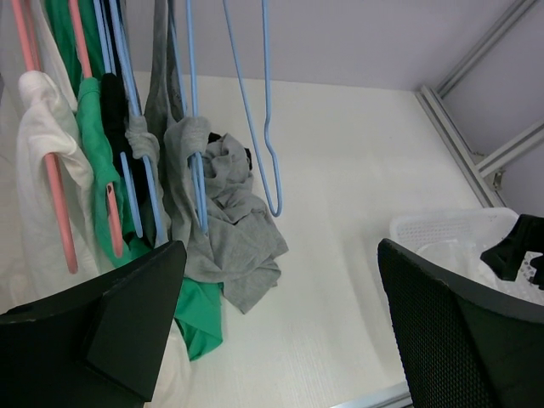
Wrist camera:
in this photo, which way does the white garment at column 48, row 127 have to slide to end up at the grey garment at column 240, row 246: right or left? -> Right
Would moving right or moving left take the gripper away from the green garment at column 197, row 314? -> Right
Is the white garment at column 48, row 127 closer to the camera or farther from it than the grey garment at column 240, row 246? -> Closer
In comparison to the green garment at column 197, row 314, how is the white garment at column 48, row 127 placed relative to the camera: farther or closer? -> Closer
